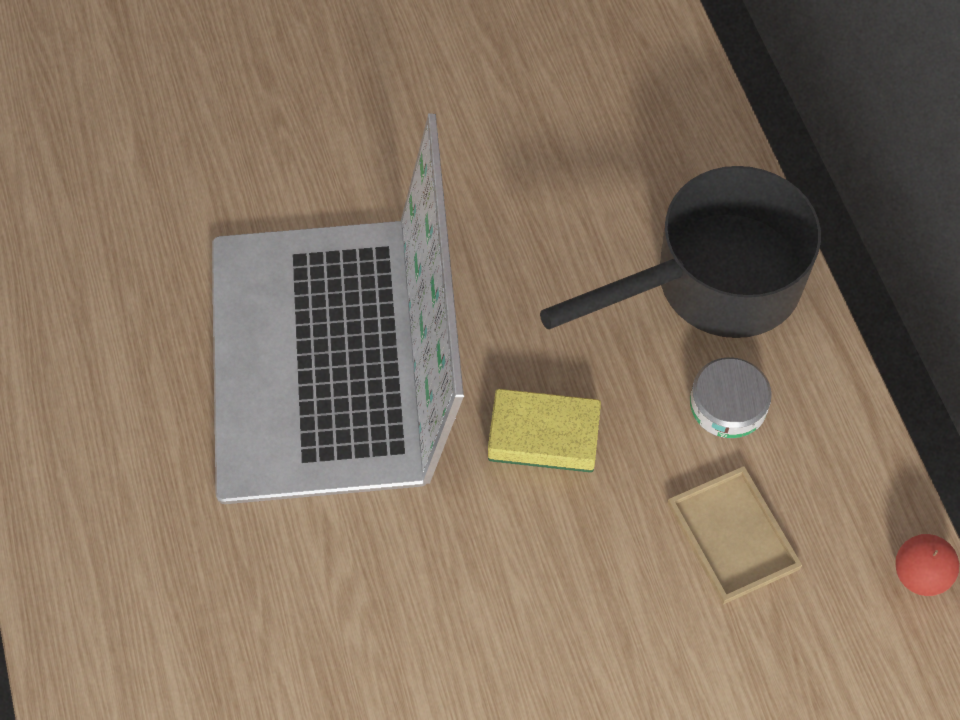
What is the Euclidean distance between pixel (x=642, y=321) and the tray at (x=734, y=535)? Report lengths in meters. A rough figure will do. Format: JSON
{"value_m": 0.3}
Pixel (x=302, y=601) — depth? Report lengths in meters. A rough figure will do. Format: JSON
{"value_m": 1.6}
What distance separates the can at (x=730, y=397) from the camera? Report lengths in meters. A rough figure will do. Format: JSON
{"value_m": 1.7}
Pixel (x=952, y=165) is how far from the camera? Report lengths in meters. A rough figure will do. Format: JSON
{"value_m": 2.2}
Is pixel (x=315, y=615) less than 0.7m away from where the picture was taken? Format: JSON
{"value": false}
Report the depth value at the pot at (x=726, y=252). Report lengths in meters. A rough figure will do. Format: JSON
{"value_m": 1.8}
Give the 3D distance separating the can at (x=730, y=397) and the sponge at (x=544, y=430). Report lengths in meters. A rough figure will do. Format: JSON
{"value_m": 0.2}
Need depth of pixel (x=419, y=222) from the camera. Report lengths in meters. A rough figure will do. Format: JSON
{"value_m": 1.7}
